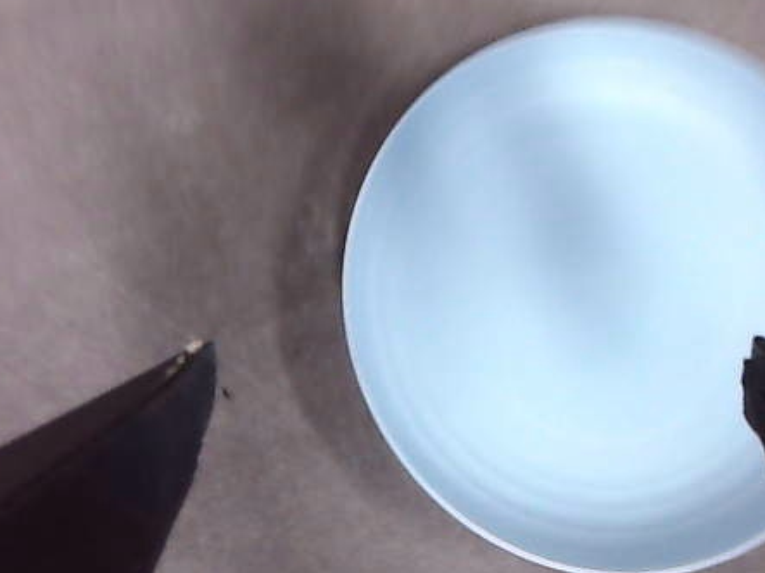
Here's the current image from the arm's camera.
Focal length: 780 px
**Question:** Should you shift left or right to be lined up with the plate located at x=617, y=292?
**Answer:** right

**Question:** Project the fingertip-to-plate vector onto the approach axis: how long is it? (in cm) Number only.
**Answer:** 16.6

